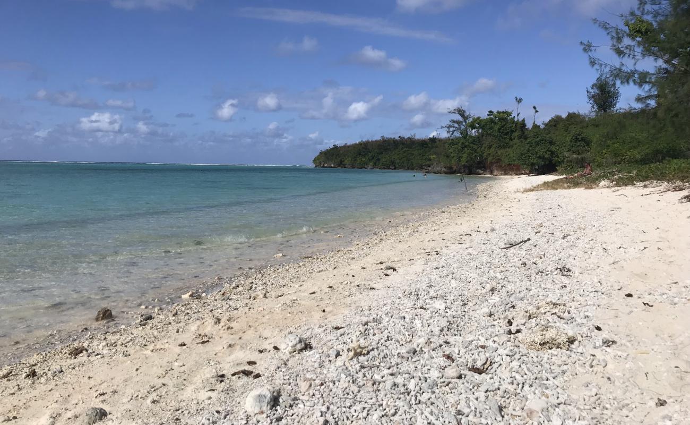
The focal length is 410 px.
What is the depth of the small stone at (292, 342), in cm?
450.8
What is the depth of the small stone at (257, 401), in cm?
345.7
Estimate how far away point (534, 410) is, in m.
3.202
